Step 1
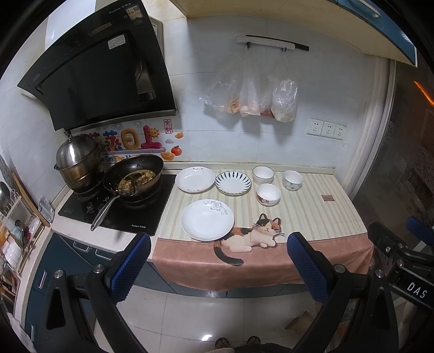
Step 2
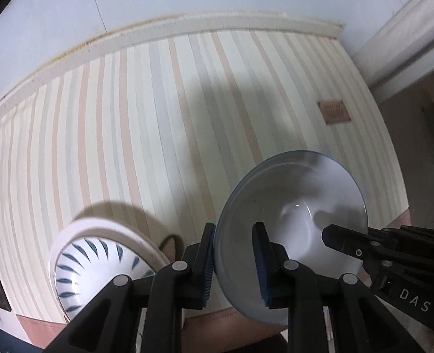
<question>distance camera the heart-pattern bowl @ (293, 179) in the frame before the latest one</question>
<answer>Maybe 80.6 centimeters.</answer>
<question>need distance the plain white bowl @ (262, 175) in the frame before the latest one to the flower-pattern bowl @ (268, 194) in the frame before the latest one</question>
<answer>They're about 13.6 centimeters apart.</answer>
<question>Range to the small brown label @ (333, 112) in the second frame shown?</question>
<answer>About 30.5 centimeters.</answer>
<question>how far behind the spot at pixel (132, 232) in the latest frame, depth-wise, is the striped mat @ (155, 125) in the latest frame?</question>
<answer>Close to 6.3 centimeters.</answer>
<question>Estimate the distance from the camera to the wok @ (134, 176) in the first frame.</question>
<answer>Estimated at 74.5 centimeters.</answer>
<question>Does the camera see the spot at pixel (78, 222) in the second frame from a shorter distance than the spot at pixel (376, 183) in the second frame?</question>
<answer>yes</answer>
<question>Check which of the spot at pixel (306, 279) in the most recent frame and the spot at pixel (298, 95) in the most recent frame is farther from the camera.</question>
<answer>The spot at pixel (298, 95) in the most recent frame, by depth.</answer>
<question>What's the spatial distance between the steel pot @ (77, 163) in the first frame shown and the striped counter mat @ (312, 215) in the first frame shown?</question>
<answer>Approximately 116.2 centimeters.</answer>
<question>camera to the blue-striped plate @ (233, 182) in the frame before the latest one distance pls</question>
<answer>84.2 centimeters.</answer>
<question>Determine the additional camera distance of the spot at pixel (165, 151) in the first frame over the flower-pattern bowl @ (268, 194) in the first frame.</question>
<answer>Depth difference is 16.2 centimeters.</answer>
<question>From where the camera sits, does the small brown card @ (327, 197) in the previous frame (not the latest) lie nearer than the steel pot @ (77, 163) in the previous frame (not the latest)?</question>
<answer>no</answer>
